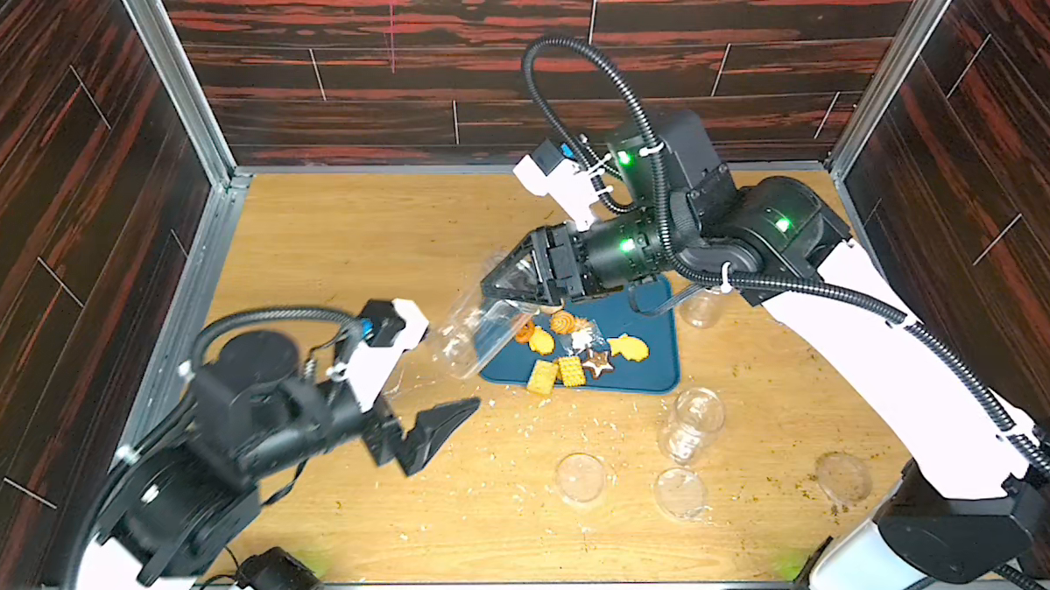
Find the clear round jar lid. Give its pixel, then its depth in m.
(850, 485), 0.856 m
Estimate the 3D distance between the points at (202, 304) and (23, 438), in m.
0.35
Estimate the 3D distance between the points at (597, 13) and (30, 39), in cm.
75.1
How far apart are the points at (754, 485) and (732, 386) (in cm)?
13.9
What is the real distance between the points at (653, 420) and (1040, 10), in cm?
71.0
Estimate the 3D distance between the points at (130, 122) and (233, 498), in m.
0.72
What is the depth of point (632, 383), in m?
0.95
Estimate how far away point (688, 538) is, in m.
0.82
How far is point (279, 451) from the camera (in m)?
0.51
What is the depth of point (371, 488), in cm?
86.2
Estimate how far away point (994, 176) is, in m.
0.86
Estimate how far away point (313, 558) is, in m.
0.81
